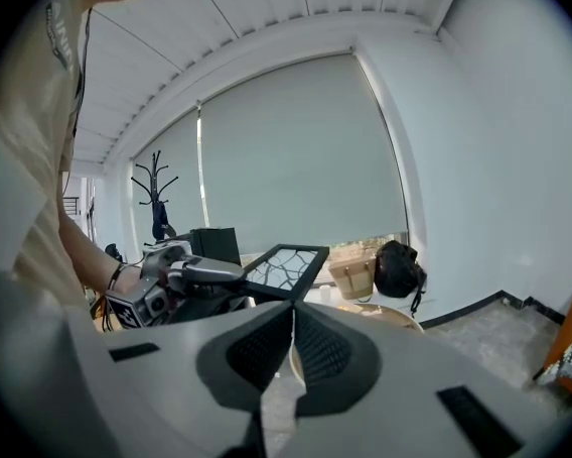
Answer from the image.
- For this photo, is point (310, 158) or point (203, 247) closer to the camera?
- Going with point (203, 247).
- quick q: point (209, 94) farther from cam than point (170, 148)?
- No
- depth check: point (180, 140) vs point (360, 219), which is farther
- The more distant is point (180, 140).
- how far between point (180, 140) and point (209, 94)
A rough figure will do.
- About 0.6 meters apart.
- Estimate, in the real 3D scene, the distance from point (170, 148) to point (203, 247). A rough figure will do.
- About 1.6 meters.
- Report the depth value at point (170, 177). A rough figure will do.
- Close to 1.5 meters.
- How distant is point (360, 219) from point (310, 158)? A rough figure will do.
- About 0.6 meters.
